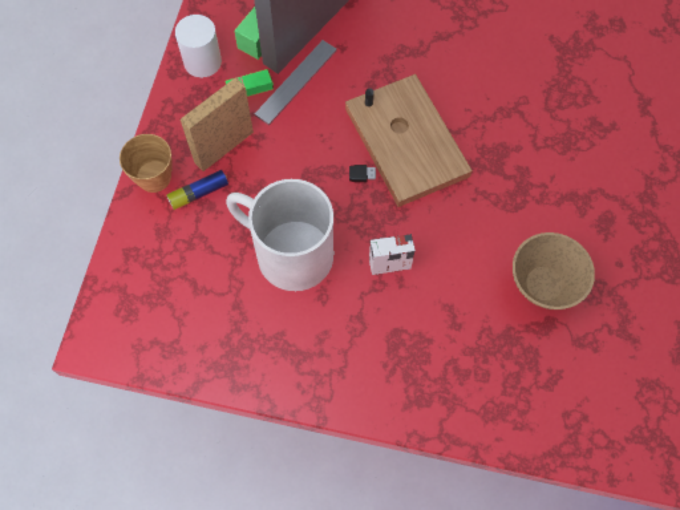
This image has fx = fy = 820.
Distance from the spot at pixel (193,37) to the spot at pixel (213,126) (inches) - 4.8in
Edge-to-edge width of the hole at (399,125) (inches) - 0.8in
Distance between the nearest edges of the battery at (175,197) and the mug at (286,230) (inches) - 1.9in
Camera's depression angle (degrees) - 68°
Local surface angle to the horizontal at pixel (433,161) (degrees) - 0°
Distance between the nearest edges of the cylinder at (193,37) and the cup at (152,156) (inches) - 4.3in
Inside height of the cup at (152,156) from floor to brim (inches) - 1.7in
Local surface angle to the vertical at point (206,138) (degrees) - 0°
